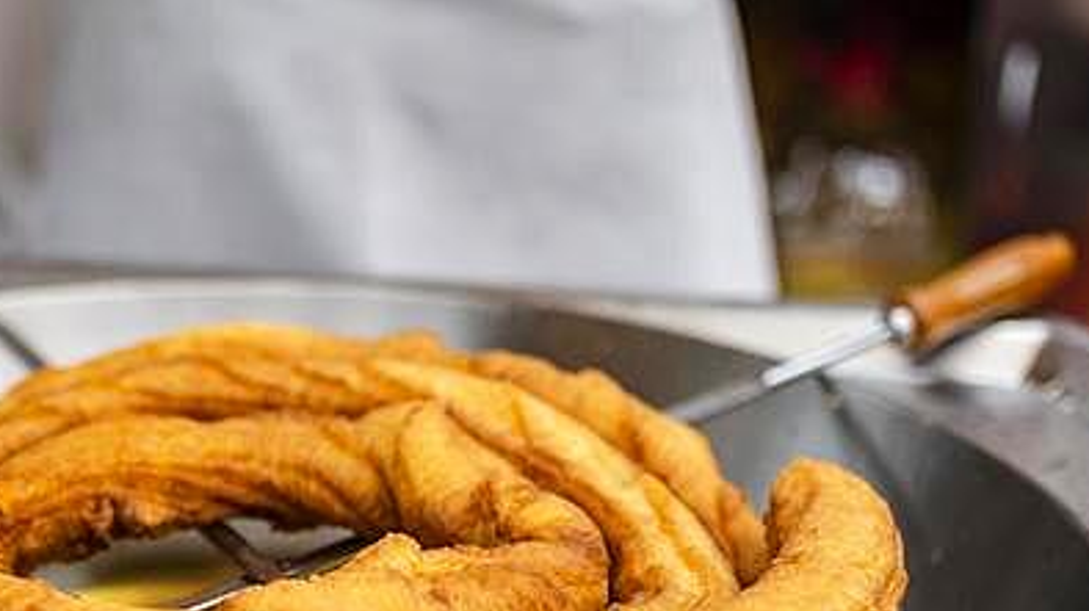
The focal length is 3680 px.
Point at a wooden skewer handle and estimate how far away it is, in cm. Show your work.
Position in the image: (985, 288)
Opposite edges: (905, 341), (1073, 247)
Span in the image = √((1073 - 905)² + (341 - 247)²) = 193 px
Real span ≈ 7.2 cm
Distance = focal length × real span / span in the image = 3680 × 7.2 / 193 = 137.3 cm
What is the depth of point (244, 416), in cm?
125.0
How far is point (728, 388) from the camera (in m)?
1.353
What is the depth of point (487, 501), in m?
1.152
